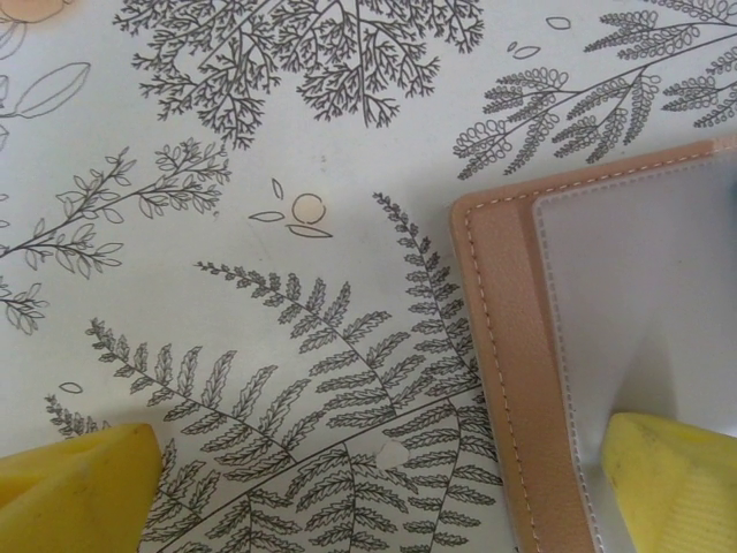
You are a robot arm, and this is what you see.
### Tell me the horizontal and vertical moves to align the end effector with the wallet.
48 mm right, 31 mm up

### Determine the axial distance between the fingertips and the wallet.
Approximately 19 mm

